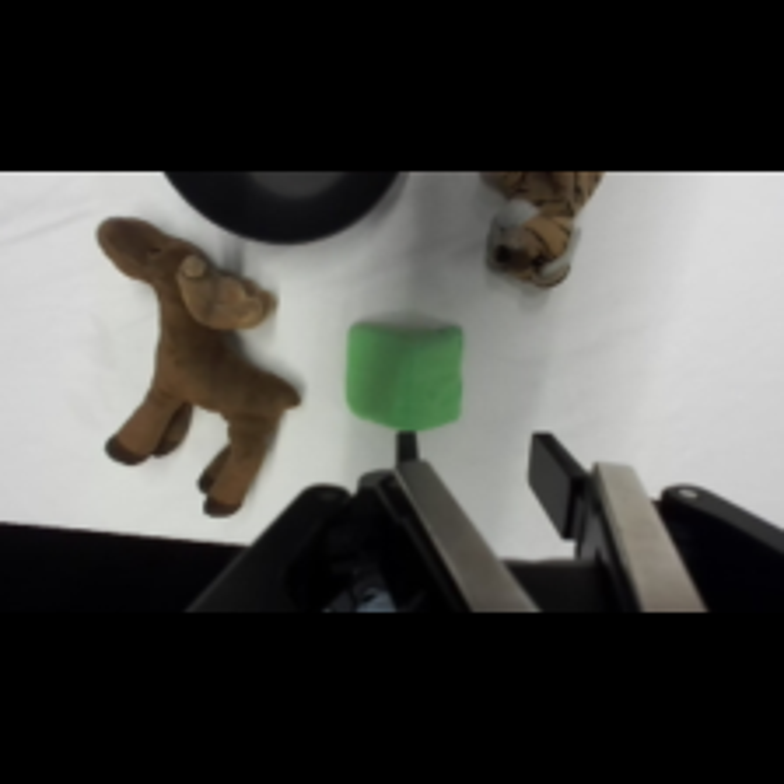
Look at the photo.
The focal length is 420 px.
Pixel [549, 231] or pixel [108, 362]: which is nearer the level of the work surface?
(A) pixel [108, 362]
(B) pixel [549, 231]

(A)

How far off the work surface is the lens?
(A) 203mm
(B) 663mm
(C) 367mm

(C)

